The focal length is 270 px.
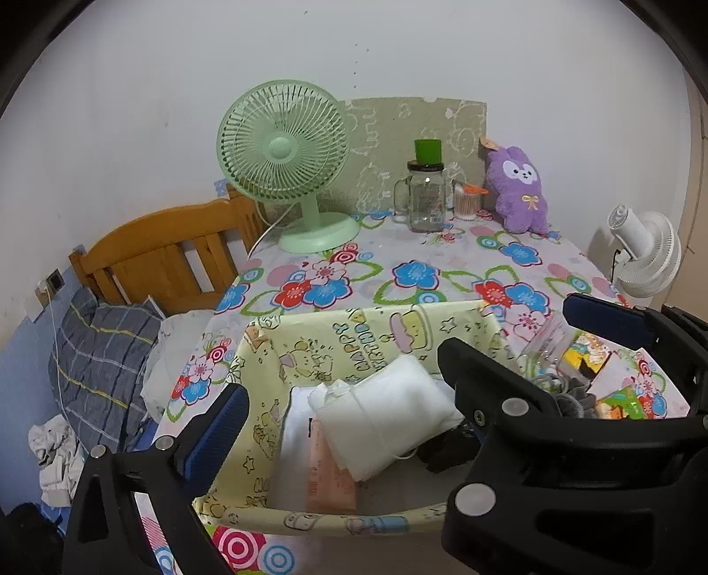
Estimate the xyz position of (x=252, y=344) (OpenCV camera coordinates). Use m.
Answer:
(-0.082, 0.028, 0.203)

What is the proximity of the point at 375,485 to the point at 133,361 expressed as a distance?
0.77 meters

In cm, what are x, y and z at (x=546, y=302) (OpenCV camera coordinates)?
(27.5, -0.9, 32.7)

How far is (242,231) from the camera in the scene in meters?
0.63

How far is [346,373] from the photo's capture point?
24.1 centimetres

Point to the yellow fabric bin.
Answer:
(266, 354)

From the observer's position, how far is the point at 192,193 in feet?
1.93

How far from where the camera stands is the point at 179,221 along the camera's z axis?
0.61 metres

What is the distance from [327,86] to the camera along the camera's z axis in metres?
0.44

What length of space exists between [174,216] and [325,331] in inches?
26.40

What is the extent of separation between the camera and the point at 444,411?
0.17 metres

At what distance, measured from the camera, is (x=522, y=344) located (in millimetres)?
280

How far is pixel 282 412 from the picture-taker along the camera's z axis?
0.23 metres

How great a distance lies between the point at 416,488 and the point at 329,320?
0.15 m

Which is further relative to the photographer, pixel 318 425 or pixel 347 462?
pixel 318 425

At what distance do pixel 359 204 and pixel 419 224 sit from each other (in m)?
0.19

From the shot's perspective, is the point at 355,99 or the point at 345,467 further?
the point at 355,99

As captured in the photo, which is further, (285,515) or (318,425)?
(318,425)
